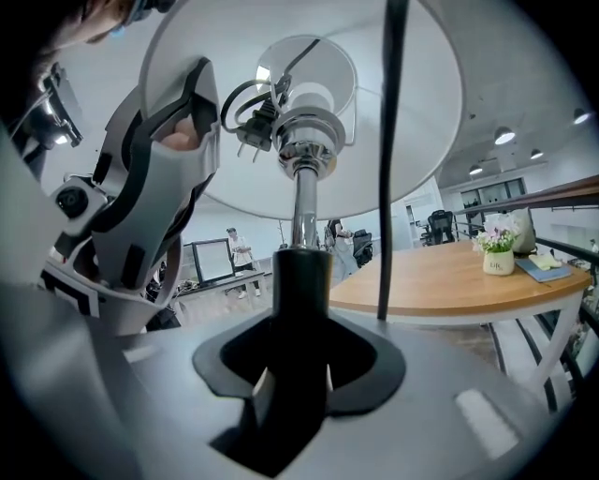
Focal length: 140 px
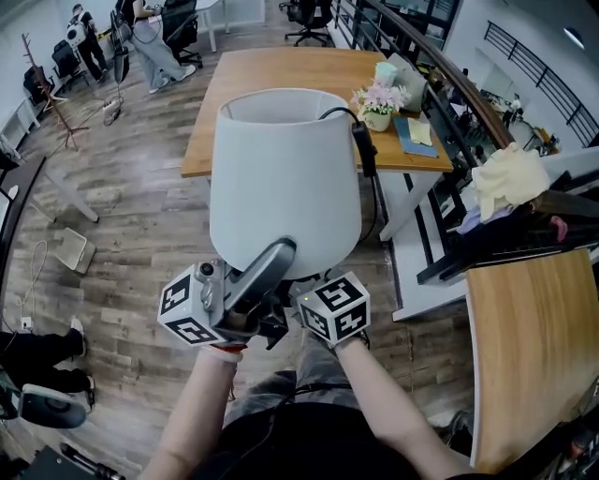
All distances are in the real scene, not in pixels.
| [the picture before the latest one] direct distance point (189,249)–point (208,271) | 0.32 m |
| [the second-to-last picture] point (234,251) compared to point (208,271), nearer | point (208,271) |
